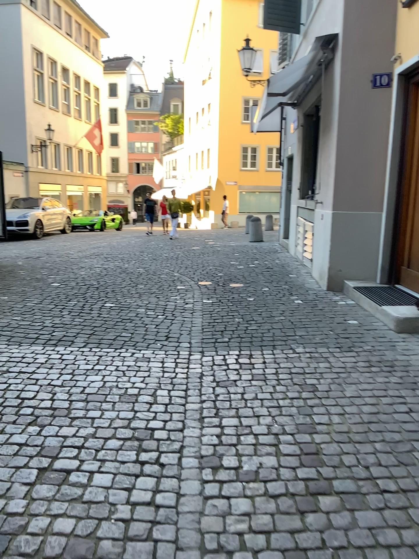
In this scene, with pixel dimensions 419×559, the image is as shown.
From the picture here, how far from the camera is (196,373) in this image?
10.9 feet

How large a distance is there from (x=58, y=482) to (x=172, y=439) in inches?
24.5

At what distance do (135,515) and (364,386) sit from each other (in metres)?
1.76

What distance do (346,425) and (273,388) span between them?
24.3 inches

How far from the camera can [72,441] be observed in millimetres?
2332

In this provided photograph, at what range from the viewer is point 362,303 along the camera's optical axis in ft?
16.3

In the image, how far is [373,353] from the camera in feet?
11.7

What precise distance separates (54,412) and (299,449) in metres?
1.36

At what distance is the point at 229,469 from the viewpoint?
2146mm

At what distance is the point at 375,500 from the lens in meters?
1.90

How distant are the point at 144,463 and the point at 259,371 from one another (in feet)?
4.37

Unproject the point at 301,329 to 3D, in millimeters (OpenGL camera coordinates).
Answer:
(847, -516, -4246)

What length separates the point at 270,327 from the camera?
14.2 ft

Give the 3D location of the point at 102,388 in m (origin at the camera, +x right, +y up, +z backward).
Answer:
(-0.68, -0.74, -2.98)

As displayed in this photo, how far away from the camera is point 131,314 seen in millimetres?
4742

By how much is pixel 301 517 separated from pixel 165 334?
2517 mm

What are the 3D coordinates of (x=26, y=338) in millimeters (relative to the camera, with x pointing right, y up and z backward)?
(-1531, -546, -3895)

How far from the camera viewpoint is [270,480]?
205cm
